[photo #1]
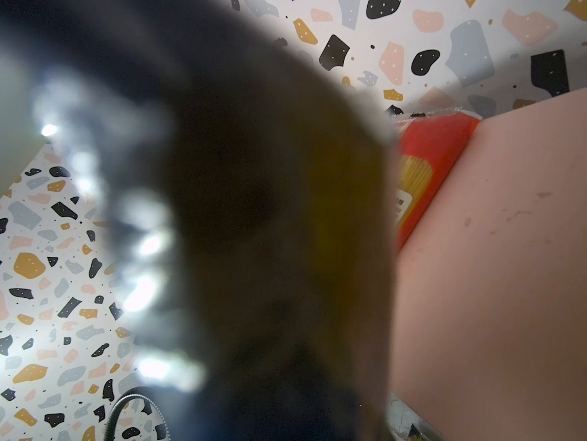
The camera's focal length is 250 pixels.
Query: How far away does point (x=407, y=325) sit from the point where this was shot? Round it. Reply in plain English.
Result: The camera is separated from point (x=407, y=325) by 6 inches.
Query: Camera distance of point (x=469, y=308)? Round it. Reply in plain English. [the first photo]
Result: Measured from the camera, point (x=469, y=308) is 5 inches away.
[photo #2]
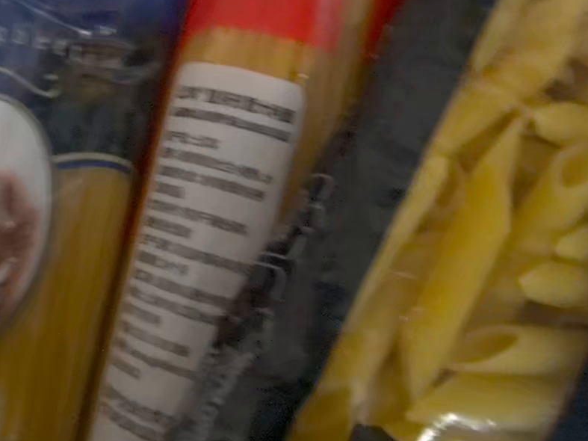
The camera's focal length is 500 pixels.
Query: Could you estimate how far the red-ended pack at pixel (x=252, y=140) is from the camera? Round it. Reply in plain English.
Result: Looking through the camera, the red-ended pack at pixel (x=252, y=140) is about 5 inches away.
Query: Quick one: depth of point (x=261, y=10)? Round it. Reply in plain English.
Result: In this image, the depth of point (x=261, y=10) is roughly 5 inches.
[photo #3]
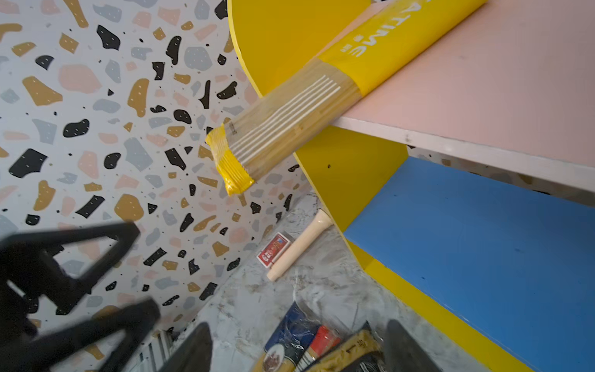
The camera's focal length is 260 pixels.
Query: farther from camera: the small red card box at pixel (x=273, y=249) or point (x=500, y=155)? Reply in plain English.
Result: Of the small red card box at pixel (x=273, y=249) and point (x=500, y=155), the one with the larger depth is the small red card box at pixel (x=273, y=249).
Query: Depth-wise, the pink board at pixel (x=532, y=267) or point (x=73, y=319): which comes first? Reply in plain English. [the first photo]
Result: Between the pink board at pixel (x=532, y=267) and point (x=73, y=319), the one more in the foreground is the pink board at pixel (x=532, y=267).
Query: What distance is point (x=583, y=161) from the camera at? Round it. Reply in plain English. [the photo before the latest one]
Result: Point (x=583, y=161) is at a depth of 5 inches.
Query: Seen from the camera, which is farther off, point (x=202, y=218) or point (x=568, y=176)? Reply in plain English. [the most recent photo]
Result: Out of point (x=202, y=218) and point (x=568, y=176), the one further from the camera is point (x=202, y=218).
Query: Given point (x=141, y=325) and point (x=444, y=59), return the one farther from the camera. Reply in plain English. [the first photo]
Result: Of point (x=141, y=325) and point (x=444, y=59), the camera is farther from point (x=444, y=59).
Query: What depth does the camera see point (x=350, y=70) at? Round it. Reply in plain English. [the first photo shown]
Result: Point (x=350, y=70) sits 14 inches from the camera.
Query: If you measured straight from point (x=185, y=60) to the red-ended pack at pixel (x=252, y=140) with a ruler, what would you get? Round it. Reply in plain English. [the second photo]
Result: The red-ended pack at pixel (x=252, y=140) lies at a distance from point (x=185, y=60) of about 1 inch.
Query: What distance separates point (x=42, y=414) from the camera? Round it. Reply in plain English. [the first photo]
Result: Measured from the camera, point (x=42, y=414) is 27 inches away.
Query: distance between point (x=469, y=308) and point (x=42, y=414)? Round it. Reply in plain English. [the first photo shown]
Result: The straight-line distance between point (x=469, y=308) and point (x=42, y=414) is 40 inches.
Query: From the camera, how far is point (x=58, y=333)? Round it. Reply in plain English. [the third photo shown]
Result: The distance between the camera and point (x=58, y=333) comes out to 5 inches.
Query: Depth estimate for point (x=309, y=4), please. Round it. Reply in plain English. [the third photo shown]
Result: Point (x=309, y=4) sits 12 inches from the camera.
